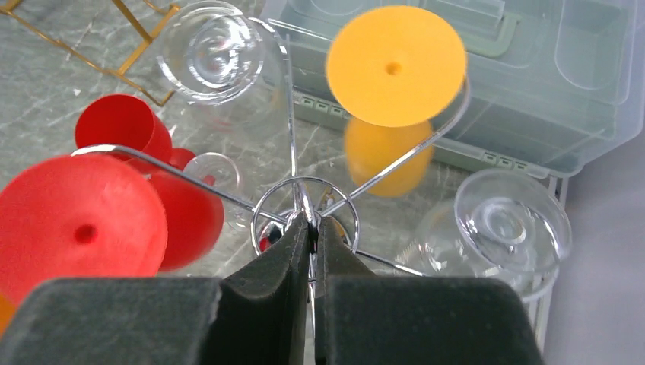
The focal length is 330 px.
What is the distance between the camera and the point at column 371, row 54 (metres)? 0.182m
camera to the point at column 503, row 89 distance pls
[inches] 13.1in
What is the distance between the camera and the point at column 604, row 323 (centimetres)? 41.7cm
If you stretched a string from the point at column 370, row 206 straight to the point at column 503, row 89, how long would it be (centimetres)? 24.5cm
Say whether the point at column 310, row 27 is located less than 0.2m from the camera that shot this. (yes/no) no
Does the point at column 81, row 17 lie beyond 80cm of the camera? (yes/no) no
